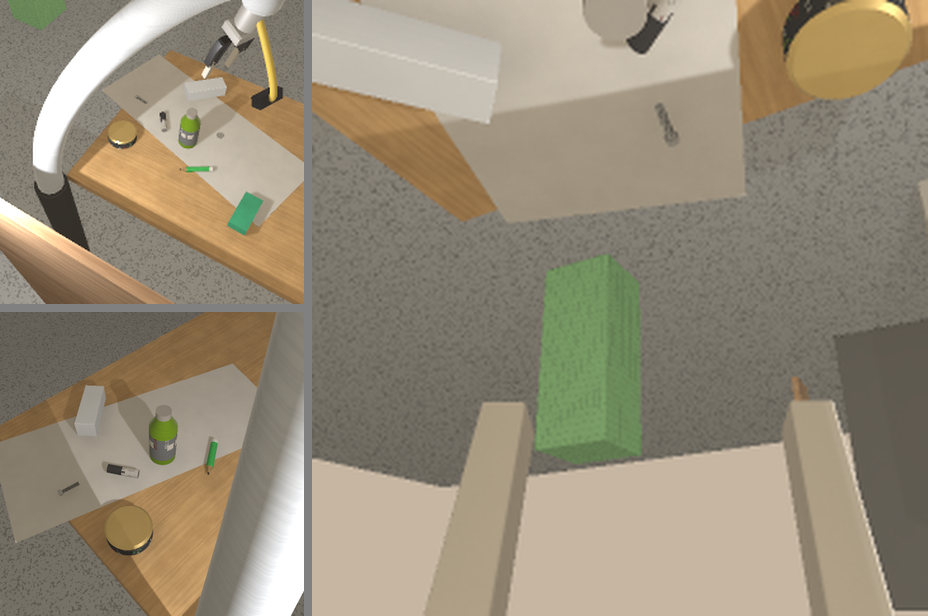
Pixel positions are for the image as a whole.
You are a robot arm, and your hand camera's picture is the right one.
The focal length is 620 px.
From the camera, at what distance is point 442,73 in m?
0.44

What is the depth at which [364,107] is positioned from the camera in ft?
1.72

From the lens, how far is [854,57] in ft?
1.39

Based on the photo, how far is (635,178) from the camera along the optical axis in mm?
600

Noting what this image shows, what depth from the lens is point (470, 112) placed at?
0.47m

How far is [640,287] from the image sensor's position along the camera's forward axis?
8.159 ft

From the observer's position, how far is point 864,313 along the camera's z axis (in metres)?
2.68

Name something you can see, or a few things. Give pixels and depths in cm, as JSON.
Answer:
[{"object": "battery", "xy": [663, 6], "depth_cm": 41.2}, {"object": "can", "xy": [846, 34], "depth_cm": 40.7}, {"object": "bolt", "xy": [666, 127], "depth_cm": 52.3}, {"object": "block", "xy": [401, 57], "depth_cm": 42.9}]

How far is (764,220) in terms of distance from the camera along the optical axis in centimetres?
206.1
